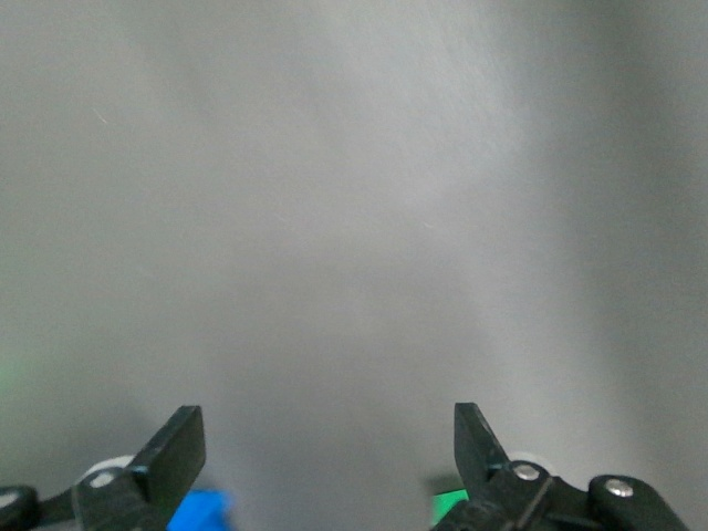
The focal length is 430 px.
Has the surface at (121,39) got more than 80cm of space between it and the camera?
no

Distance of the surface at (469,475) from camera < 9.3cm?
no

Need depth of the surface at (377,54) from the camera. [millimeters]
about 337mm

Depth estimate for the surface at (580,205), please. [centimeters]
about 33.1cm

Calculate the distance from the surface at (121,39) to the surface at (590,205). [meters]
about 0.421m

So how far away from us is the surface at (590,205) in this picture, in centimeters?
about 33.0cm

